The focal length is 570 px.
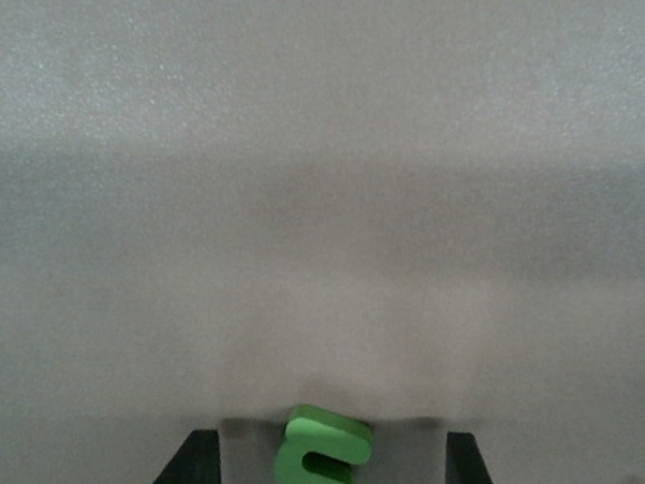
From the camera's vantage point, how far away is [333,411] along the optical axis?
6.25 inches

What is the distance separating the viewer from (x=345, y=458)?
0.499 ft

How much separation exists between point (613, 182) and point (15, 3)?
0.515 feet

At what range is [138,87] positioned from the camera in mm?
148

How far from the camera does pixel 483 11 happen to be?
0.457 feet

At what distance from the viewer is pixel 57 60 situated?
14.8cm

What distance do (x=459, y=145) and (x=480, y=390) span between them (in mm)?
68

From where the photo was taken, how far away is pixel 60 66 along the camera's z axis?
14.8 cm

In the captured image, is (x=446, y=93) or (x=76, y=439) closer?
(x=446, y=93)

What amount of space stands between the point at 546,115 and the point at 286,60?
0.220 feet

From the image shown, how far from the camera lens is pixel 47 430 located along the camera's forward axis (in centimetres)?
16.5

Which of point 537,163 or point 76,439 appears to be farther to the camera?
point 76,439

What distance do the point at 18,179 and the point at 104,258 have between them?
0.097 ft

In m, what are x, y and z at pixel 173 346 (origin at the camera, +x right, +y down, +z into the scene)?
(-0.041, 0.029, 0.158)

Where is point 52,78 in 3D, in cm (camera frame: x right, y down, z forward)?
(-6.8, -4.1, 14.9)

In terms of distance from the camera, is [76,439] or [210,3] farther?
[76,439]

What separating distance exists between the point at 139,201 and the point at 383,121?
0.067 metres

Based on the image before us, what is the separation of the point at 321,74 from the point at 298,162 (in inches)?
0.89

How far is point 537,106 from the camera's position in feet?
0.465

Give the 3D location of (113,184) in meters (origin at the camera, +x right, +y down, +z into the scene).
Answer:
(-0.054, -0.015, 0.152)

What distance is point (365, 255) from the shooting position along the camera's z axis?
15.1cm
